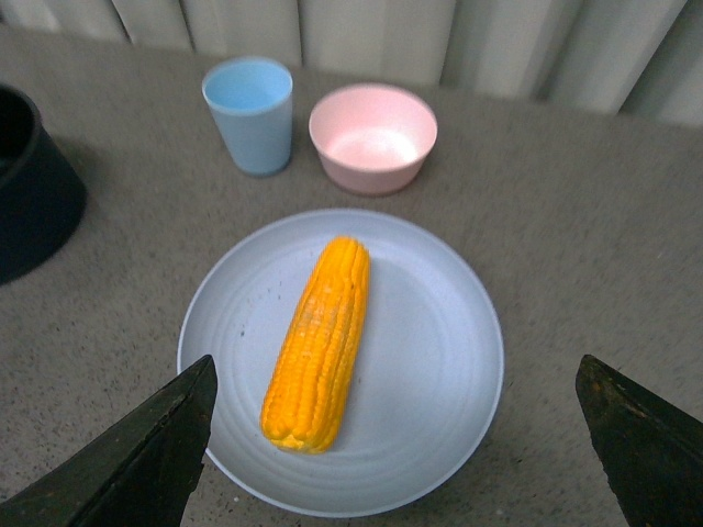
lens-to-point at (620, 186) distance	430 mm
lens-to-point at (226, 310) distance	332 mm
lens-to-point at (42, 457) distance	287 mm
lens-to-point at (316, 48) distance	524 mm
lens-to-point at (307, 132) distance	464 mm
lens-to-point at (389, 103) distance	439 mm
the point at (651, 448) observed depth	77 mm
